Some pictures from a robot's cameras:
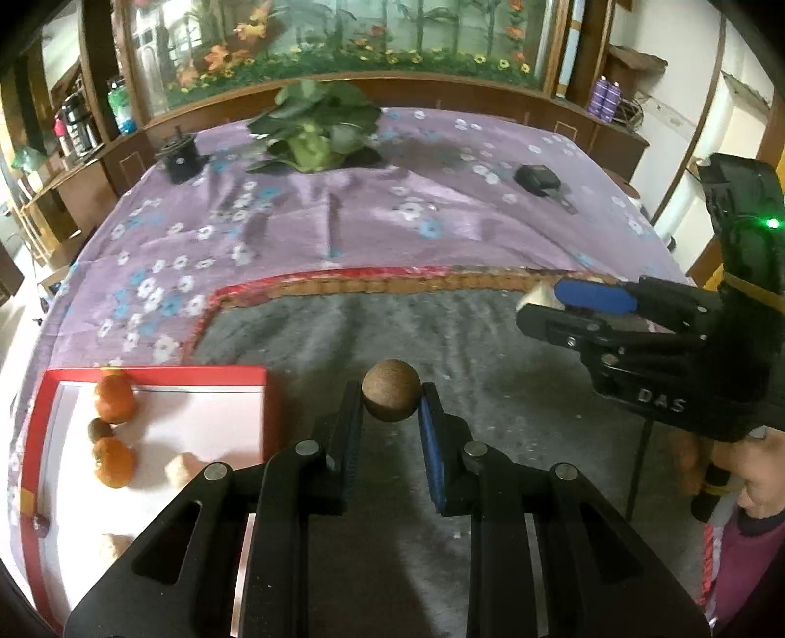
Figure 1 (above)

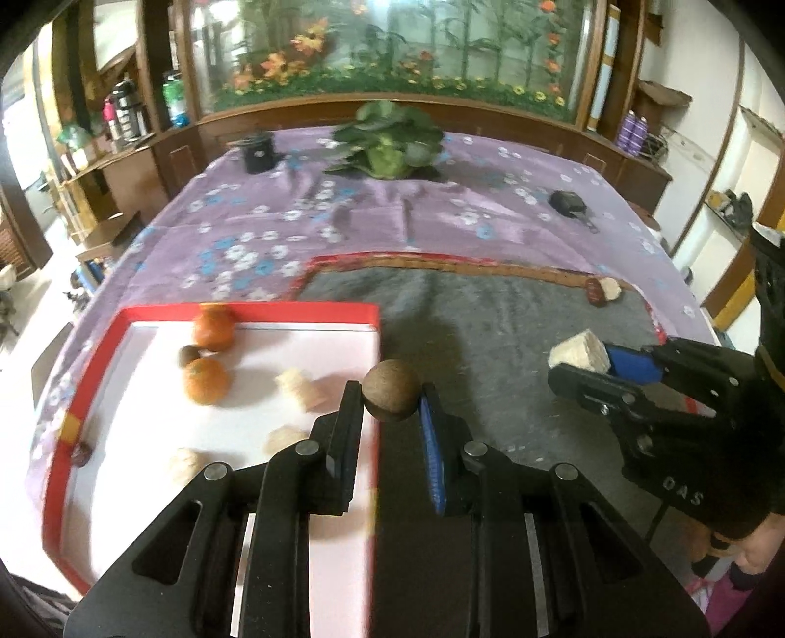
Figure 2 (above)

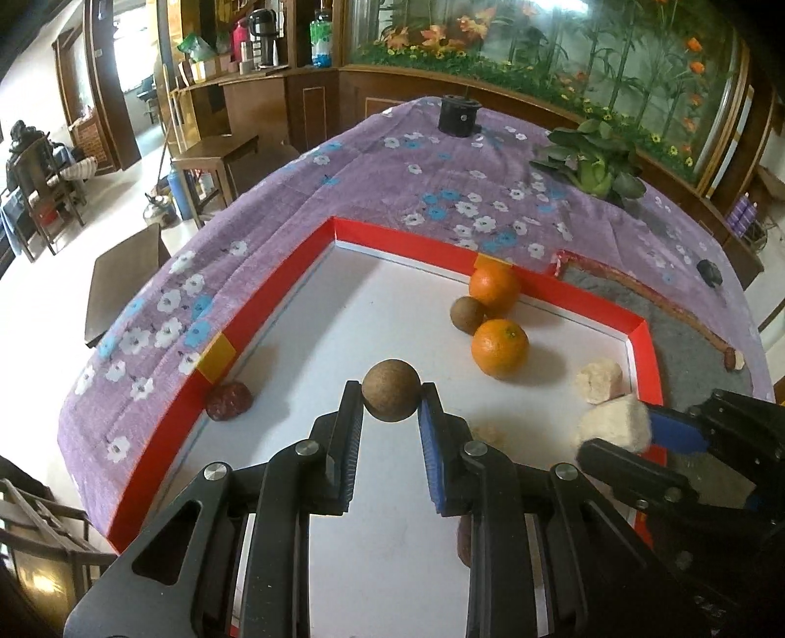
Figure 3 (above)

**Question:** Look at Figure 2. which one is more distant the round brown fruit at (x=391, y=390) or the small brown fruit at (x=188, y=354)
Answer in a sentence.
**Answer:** The small brown fruit is the farther one.

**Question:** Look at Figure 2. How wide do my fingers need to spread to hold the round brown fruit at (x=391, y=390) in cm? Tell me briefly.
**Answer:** About 2.2 cm.

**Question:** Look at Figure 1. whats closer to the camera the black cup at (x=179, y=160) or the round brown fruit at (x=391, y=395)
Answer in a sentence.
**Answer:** It's the round brown fruit.

